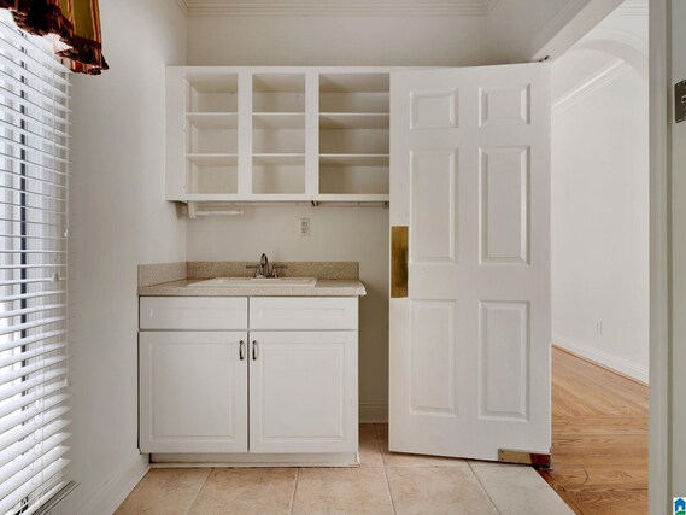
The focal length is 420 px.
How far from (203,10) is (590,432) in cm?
368

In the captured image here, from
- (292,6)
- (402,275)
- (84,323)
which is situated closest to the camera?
(84,323)

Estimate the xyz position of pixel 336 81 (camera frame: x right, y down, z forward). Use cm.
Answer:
(-4, -108, 260)

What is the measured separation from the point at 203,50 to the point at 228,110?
436 millimetres

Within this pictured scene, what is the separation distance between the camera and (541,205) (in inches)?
88.4

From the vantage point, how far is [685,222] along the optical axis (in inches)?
50.7

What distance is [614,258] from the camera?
4.18m

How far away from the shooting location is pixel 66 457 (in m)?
1.55

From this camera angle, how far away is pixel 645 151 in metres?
3.79

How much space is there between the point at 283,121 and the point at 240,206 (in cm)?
63

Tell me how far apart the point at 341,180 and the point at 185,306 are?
1.31 m

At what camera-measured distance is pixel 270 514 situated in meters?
1.83

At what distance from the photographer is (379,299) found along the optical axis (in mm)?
2851

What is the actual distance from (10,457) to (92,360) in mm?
524

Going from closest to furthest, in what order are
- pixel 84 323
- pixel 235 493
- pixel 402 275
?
1. pixel 84 323
2. pixel 235 493
3. pixel 402 275

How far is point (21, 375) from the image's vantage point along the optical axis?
4.14 ft

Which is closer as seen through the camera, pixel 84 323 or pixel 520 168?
pixel 84 323

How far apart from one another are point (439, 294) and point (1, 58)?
2.04 meters

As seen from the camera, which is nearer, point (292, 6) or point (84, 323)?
point (84, 323)

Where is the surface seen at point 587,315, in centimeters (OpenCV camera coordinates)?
(261, 62, 459)

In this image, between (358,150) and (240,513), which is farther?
(358,150)

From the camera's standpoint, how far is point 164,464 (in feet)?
7.27

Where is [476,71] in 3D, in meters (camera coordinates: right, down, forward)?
(0.72, -1.00, 2.29)
